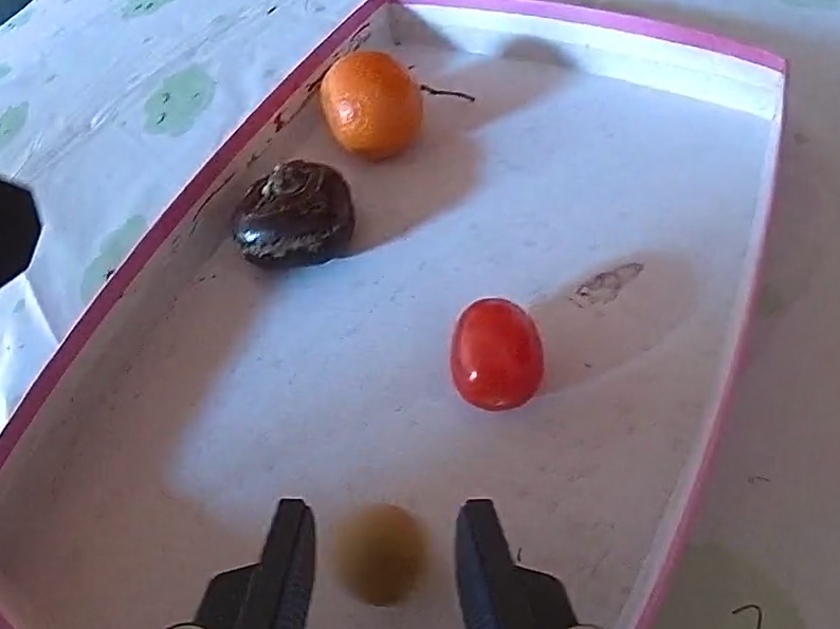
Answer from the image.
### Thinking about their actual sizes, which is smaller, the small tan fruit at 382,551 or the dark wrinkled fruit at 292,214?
The small tan fruit.

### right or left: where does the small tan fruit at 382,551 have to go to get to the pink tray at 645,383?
Right.

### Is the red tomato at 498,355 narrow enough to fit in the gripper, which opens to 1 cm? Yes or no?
No.

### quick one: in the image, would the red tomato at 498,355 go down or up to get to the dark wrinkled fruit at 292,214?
Up.

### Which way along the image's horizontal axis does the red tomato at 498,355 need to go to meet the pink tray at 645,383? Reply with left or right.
Right.

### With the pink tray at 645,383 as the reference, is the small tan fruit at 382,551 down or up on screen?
Down.

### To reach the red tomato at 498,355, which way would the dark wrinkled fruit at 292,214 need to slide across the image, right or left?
Right.

